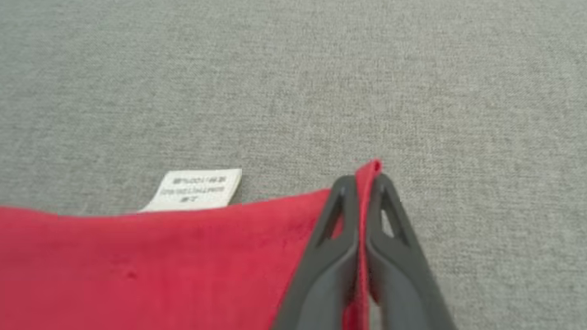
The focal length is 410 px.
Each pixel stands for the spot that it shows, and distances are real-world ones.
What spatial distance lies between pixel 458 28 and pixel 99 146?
0.166 m

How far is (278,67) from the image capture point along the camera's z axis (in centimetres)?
18.1

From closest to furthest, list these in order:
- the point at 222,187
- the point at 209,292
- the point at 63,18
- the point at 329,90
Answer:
1. the point at 209,292
2. the point at 222,187
3. the point at 329,90
4. the point at 63,18

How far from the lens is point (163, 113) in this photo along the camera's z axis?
169 mm

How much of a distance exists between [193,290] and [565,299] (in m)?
0.108

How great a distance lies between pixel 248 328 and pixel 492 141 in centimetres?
10.8

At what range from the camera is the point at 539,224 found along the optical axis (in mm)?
126

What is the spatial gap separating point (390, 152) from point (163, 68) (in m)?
0.106

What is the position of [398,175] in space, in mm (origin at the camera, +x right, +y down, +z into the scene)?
(37, 4, 142)

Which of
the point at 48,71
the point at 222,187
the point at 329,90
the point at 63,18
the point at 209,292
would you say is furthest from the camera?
the point at 63,18

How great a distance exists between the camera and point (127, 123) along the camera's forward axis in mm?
167

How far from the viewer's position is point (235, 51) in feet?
0.624

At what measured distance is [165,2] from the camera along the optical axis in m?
0.221

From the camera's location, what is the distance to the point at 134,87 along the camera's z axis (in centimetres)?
17.9

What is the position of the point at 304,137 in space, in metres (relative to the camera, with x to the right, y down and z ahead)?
(0.005, -0.011, 0.156)

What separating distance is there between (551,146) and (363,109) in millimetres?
73

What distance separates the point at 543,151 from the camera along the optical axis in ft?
0.467

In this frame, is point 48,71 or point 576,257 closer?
point 576,257

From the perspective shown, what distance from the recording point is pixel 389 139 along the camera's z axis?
0.151m

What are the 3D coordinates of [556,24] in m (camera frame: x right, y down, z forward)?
(0.134, -0.071, 0.189)

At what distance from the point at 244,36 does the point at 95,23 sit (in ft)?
0.247

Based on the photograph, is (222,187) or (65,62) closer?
(222,187)

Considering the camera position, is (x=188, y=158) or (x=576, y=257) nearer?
(x=576, y=257)
